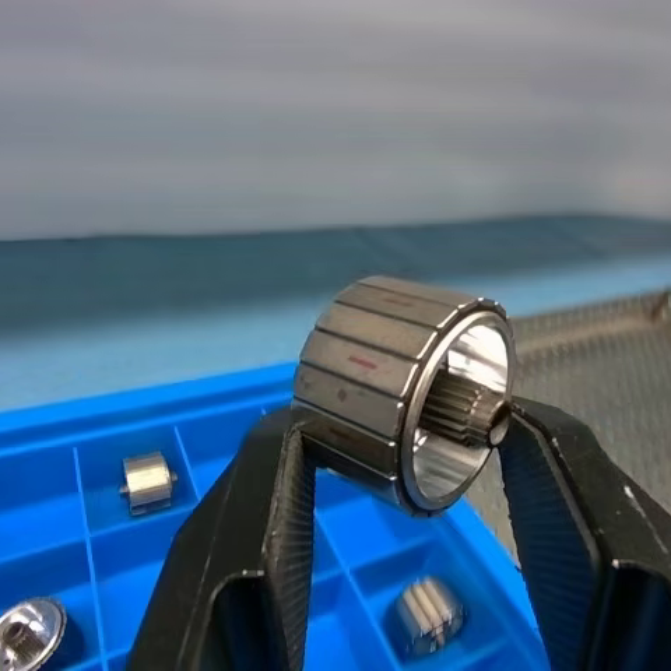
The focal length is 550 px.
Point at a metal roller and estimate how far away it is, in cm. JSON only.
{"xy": [403, 380], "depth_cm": 8.4}
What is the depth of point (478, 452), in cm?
10.0
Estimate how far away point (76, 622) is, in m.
0.229
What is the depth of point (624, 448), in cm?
40.3
